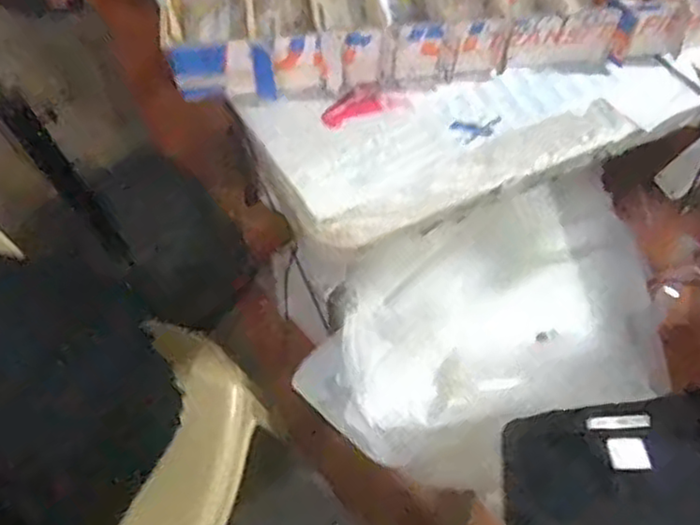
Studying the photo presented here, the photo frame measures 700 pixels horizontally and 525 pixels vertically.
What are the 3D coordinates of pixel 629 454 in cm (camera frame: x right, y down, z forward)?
(22.7, 15.5, 57.1)

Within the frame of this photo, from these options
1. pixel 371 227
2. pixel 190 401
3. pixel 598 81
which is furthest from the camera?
pixel 190 401

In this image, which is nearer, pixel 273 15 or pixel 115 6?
pixel 273 15

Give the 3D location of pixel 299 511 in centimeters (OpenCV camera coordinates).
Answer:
(-9.1, 45.8, 134.6)

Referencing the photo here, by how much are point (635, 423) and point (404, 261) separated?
550 mm

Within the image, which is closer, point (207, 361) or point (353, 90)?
point (353, 90)

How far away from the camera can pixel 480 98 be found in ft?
2.530

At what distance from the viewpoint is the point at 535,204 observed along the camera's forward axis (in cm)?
114.3

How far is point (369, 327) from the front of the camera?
1098mm

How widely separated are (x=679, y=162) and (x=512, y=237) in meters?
0.310

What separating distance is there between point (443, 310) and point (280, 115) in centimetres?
48.4

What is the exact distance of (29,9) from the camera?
180.0cm

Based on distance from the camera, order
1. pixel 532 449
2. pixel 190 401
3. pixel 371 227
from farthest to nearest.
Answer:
pixel 190 401 > pixel 371 227 > pixel 532 449

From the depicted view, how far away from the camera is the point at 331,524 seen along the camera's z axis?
4.405 feet

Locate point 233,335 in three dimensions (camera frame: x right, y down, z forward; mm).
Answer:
(-235, 146, 1471)

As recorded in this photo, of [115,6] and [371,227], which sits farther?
[115,6]

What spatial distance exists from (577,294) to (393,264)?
0.332m

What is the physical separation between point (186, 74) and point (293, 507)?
0.886 metres

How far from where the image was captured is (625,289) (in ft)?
3.872

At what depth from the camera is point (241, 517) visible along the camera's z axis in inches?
52.39

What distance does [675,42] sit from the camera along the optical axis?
0.768 metres

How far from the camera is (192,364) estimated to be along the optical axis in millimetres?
1002

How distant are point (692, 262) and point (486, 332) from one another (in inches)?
28.22
